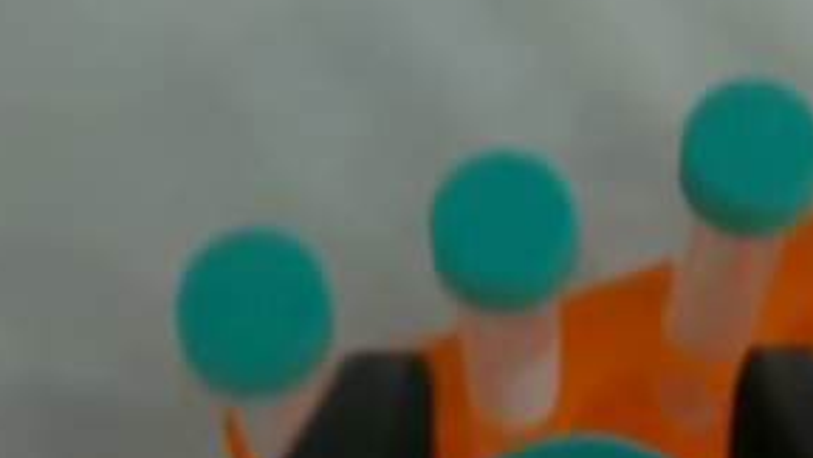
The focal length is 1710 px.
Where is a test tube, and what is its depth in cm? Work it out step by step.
Pixel: (252, 312)
Opposite edges: (204, 381), (330, 295)
Apparent span = sqrt((330 - 204)**2 + (381 - 295)**2) = 153 px
Actual span ~ 2.0 cm
Distance = focal length * actual span / apparent span = 1710 * 2.0 / 153 = 22.4 cm
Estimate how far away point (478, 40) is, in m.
0.39
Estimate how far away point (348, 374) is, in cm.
11.5
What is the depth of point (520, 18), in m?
0.39
